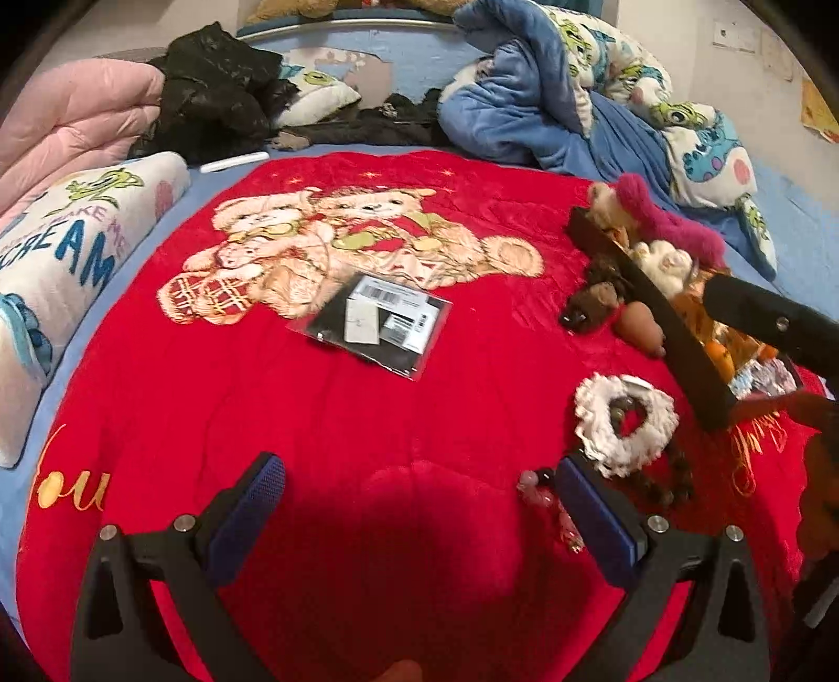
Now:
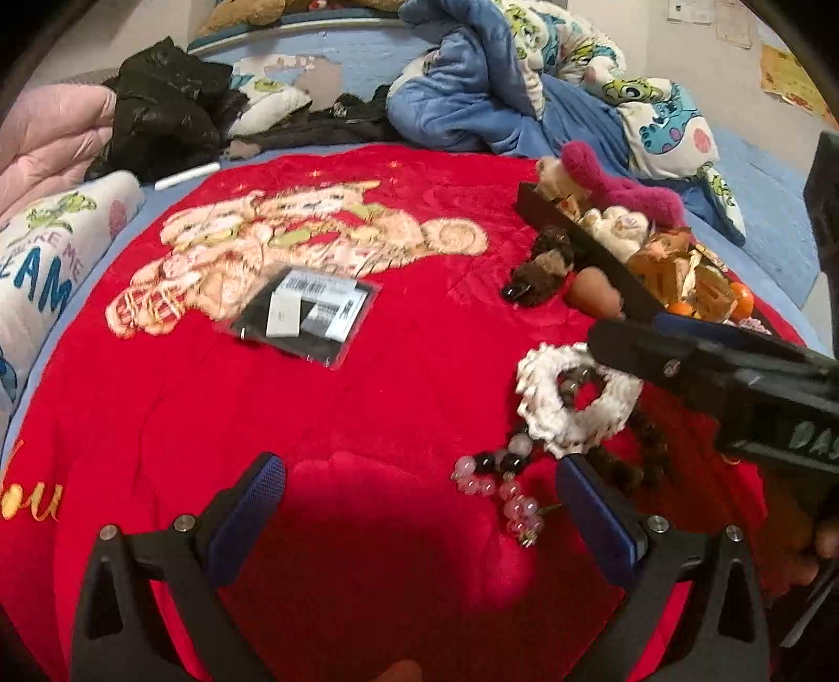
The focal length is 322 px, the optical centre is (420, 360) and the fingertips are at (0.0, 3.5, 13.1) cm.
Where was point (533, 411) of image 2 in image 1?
[589, 434]
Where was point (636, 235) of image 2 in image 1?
[681, 273]
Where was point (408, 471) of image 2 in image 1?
[481, 481]
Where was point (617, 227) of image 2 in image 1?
[664, 264]
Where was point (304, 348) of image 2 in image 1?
[383, 357]
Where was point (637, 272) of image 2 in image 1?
[680, 309]
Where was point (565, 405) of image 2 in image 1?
[614, 431]
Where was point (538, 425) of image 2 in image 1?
[593, 447]
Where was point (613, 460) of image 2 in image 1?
[649, 483]
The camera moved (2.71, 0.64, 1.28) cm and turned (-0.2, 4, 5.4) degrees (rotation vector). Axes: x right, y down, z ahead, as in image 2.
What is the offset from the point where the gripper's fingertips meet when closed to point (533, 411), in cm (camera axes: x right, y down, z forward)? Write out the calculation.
In image 1: (589, 434)
Lens distortion: too large to triangulate
Depth ≈ 13.0 cm
Right of the camera ≈ 4.8 cm
Down from the camera ≈ 2.2 cm
Offset = (right, down, depth) - fingertips = (4.8, 2.2, 13.0) - (0.0, 3.5, 13.1) = (4.8, -1.3, -0.1) cm
Would the fingertips close on that exact spot? maybe
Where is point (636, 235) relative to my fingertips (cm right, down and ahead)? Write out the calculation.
In image 1: (681, 273)
Lens distortion: too large to triangulate
Depth ≈ 21.6 cm
Right of the camera ≈ 18.7 cm
Down from the camera ≈ -10.8 cm
Offset = (right, down, depth) - fingertips = (18.7, -10.8, 21.6) - (0.0, 3.5, 13.1) = (18.7, -14.3, 8.5) cm
Would the fingertips close on that exact spot? no
